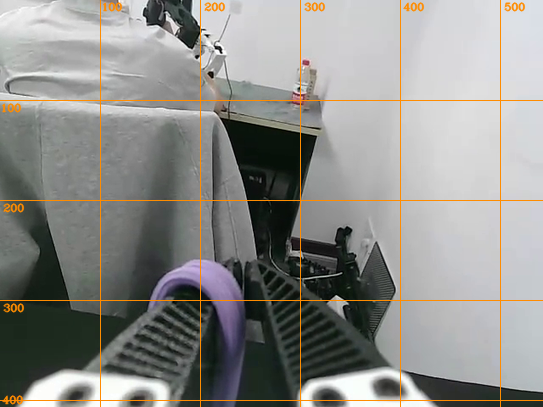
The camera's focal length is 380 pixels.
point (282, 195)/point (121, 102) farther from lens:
point (282, 195)
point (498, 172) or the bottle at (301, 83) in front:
point (498, 172)
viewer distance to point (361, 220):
62.6 inches
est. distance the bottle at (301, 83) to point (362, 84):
11.4 inches
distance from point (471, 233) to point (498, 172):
5.5 inches
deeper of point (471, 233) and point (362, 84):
point (362, 84)
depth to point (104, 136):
23.0 inches
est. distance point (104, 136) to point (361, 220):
46.9 inches
